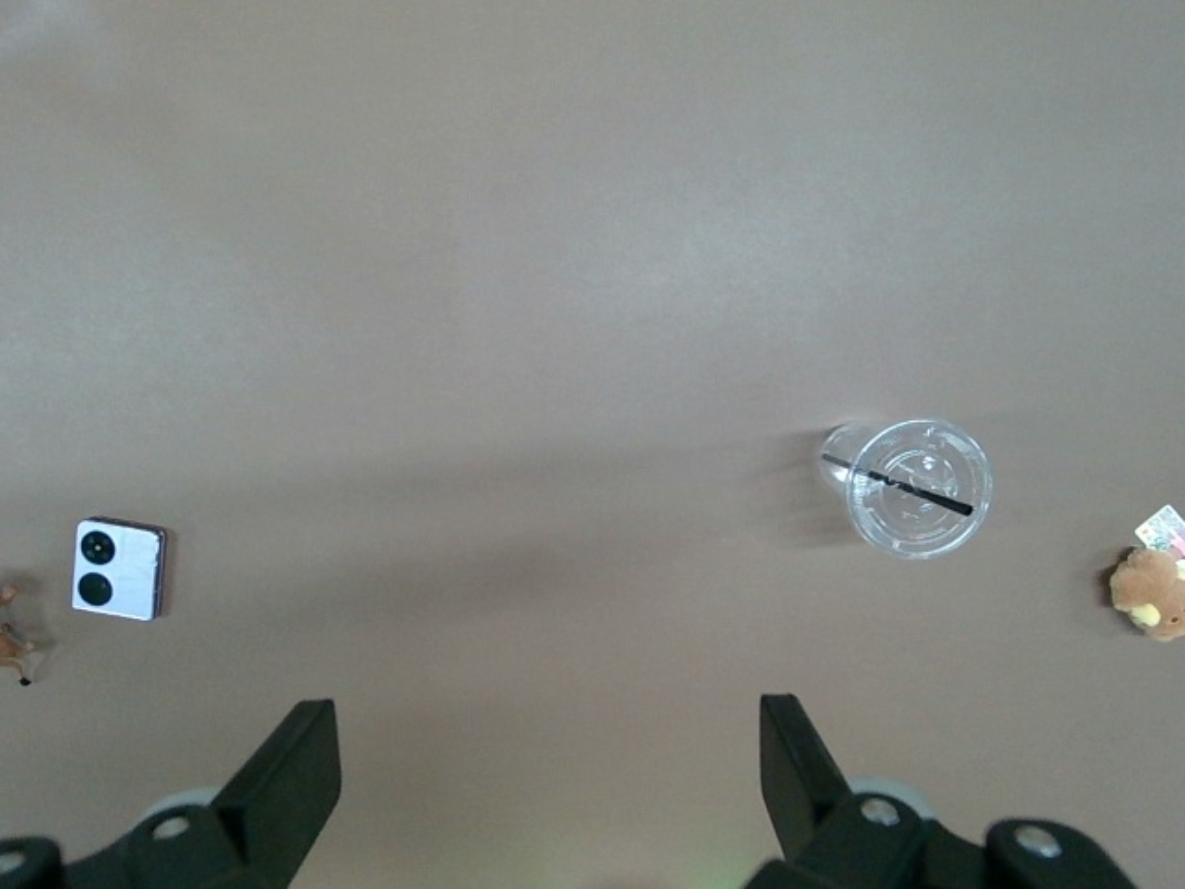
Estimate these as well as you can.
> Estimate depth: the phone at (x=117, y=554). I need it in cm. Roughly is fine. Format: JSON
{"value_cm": 64}
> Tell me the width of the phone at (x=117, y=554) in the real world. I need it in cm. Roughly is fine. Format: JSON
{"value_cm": 8}
